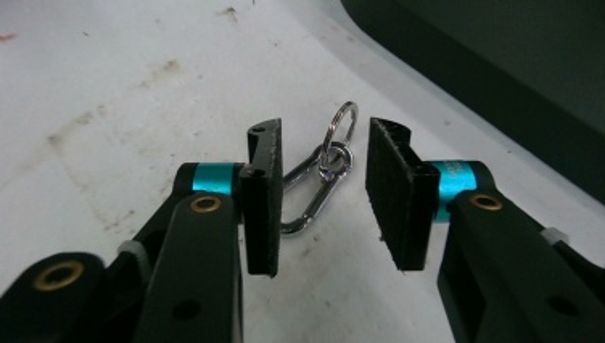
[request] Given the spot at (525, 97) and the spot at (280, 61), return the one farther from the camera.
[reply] the spot at (280, 61)
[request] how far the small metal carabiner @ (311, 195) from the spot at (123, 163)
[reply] 3.6 inches
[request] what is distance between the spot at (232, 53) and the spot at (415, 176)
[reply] 5.6 inches
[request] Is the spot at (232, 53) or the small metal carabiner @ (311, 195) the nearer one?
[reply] the small metal carabiner @ (311, 195)
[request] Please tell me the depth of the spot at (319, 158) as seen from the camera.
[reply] 6.2 inches
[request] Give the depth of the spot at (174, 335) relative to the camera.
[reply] 1.9 inches
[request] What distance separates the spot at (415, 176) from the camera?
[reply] 3.1 inches
